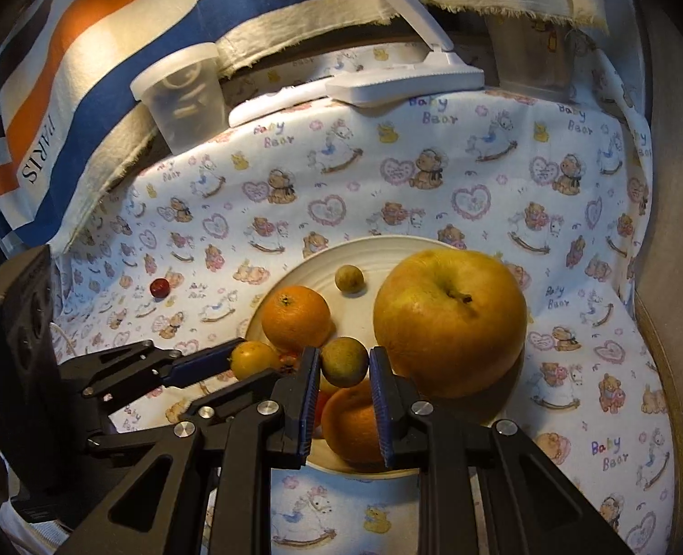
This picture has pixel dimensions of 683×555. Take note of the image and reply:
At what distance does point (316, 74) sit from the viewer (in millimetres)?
258

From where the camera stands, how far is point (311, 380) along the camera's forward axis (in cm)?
9.5

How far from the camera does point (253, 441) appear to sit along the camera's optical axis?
0.206 feet

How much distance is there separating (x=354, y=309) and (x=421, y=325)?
0.354ft

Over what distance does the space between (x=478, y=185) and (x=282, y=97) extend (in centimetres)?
20.4

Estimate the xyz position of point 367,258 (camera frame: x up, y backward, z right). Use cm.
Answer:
(1.7, -25.0, 2.4)

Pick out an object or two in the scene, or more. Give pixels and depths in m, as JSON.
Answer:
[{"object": "small orange-yellow fruit", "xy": [251, 360], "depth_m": 0.148}, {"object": "small brown-green round fruit", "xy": [345, 361], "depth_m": 0.114}, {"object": "red berry", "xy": [159, 287], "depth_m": 0.295}, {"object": "big yellow apple", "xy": [449, 322], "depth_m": 0.111}, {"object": "white plate", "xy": [390, 249], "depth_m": 0.245}]

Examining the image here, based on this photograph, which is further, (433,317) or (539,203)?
(539,203)

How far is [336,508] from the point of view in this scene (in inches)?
4.70

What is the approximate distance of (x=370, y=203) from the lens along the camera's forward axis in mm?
242

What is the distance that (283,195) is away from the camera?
0.250 metres

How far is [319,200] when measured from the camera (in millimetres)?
249

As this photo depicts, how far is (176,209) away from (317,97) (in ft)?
0.651

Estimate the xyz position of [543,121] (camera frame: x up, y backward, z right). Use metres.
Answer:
(0.128, -0.156, 0.163)

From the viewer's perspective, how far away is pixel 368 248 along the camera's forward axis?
25.0 centimetres

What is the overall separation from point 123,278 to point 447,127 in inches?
19.53

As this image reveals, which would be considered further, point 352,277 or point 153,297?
point 153,297
